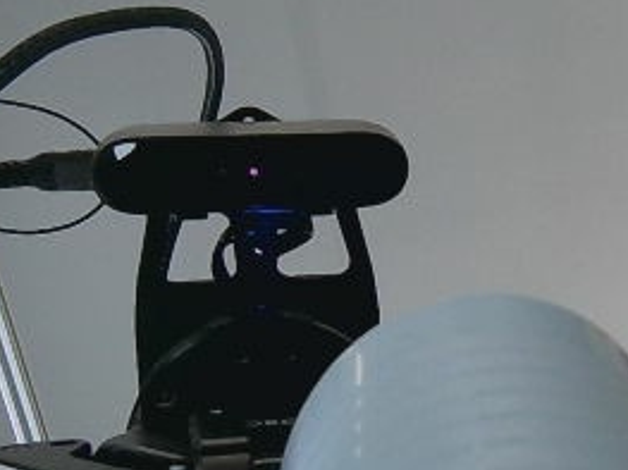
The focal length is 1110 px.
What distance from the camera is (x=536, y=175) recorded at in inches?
92.54

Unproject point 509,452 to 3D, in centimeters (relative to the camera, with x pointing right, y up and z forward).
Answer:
(2.5, -2.8, 14.0)

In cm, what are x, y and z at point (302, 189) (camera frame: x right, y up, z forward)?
(-0.3, 1.3, 31.4)

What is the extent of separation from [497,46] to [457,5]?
0.383 ft

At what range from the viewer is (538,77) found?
2295 mm

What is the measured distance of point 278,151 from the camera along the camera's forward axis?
31.2 cm

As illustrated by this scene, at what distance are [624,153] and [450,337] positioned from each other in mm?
2266

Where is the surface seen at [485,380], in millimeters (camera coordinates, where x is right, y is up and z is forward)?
(24, -21, 155)

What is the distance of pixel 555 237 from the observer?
238.8cm

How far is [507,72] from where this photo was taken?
229.4 cm

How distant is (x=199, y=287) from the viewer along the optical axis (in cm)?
31.5

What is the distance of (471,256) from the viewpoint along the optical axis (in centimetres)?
240.4

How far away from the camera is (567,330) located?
16.7 centimetres

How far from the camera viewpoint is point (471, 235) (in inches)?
94.09

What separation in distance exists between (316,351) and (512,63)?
2.073 metres
